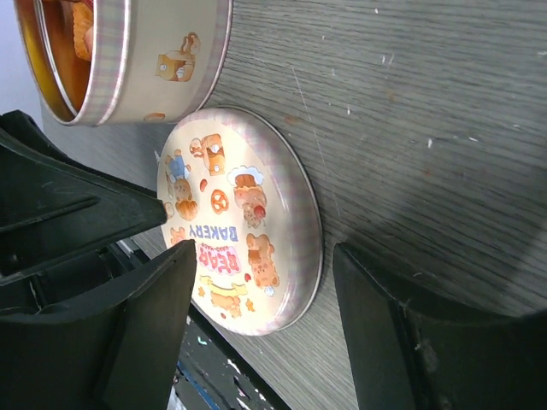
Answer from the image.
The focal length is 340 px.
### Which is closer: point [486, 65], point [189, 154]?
It looks like point [486, 65] is nearer.

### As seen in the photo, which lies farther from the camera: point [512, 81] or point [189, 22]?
The farther one is point [189, 22].

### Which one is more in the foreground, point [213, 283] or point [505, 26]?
That would be point [505, 26].

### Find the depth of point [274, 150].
Close to 15.5 cm.

